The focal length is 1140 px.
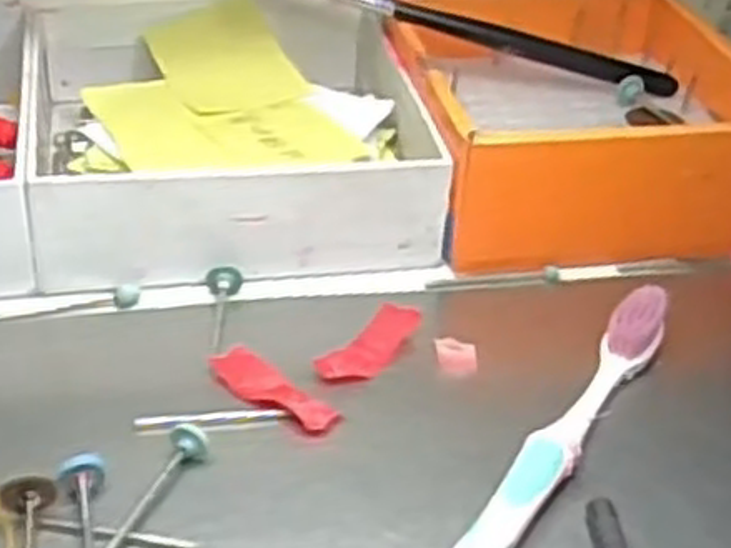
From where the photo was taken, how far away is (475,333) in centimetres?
34.8

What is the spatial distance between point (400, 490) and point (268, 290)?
0.328 feet

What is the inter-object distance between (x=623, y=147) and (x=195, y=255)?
13.9cm

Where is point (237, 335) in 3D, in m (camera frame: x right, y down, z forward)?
(-0.038, 0.018, 0.342)

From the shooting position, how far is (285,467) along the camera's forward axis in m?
0.297

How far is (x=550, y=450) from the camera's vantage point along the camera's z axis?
0.949 feet

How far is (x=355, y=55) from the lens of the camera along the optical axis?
47.1 cm

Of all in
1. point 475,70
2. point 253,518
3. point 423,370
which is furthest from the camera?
point 475,70

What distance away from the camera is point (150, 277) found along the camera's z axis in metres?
0.357

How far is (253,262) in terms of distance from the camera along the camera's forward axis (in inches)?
14.22

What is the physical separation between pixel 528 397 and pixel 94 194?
141 mm

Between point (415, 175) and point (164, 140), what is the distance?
9.1 cm

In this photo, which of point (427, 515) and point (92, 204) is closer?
point (427, 515)

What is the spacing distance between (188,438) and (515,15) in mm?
241

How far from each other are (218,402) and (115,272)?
65mm

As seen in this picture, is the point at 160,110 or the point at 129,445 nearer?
the point at 129,445

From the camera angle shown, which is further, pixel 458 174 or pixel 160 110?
pixel 160 110

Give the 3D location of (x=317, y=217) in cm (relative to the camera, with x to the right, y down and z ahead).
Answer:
(-1.5, -1.8, 35.9)

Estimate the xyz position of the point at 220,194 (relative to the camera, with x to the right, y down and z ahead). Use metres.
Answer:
(-0.044, -0.024, 0.347)

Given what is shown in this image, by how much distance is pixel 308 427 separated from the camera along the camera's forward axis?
0.307m

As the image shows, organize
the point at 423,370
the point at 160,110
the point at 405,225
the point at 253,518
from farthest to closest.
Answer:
1. the point at 160,110
2. the point at 405,225
3. the point at 423,370
4. the point at 253,518

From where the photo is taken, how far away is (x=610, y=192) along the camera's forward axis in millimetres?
370

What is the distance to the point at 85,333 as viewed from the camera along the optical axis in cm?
34.4
